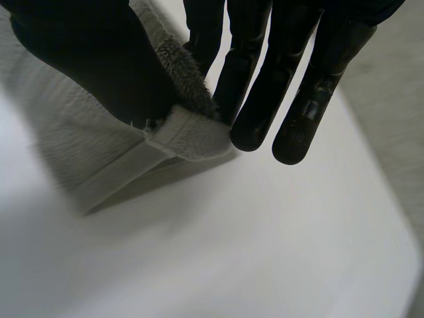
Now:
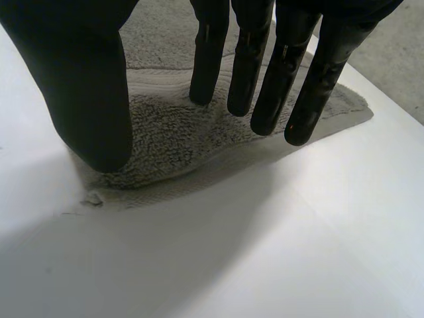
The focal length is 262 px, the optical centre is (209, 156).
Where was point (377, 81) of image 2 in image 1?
[359, 117]
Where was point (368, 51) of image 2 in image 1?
[361, 86]
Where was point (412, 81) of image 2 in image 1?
[387, 128]
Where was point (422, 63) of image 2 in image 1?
[401, 115]
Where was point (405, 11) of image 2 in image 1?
[405, 62]
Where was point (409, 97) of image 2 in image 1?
[379, 141]
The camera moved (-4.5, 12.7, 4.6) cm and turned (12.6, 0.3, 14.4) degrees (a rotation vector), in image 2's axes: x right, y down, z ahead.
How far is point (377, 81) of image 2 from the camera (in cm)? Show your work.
In image 1: (359, 117)
Lens distortion: small
Corrected for the turn = (359, 117) rotated by (-12.6, -0.3, -14.4) degrees = (347, 139)
Shift in y = 139 - 81 = 58 px
Pixels from centre = 139 - 156 = -17 px
Depth = (focal length * move down - pixels from centre * move ahead) / shift = (262 * 12.7 - (-17) * 4.6) / 58 = (3327.4 - (-78.2)) / 58 = 3405.6 / 58 = 58.7 cm
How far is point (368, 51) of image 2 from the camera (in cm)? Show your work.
In image 1: (361, 86)
Lens distortion: small
Corrected for the turn = (361, 86) rotated by (-12.6, -0.3, -14.4) degrees = (338, 112)
Shift in y = 112 - 51 = 61 px
Pixels from centre = 112 - 156 = -44 px
Depth = (focal length * move down - pixels from centre * move ahead) / shift = (262 * 12.7 - (-44) * 4.6) / 61 = (3327.4 - (-202.4)) / 61 = 3529.8 / 61 = 57.9 cm
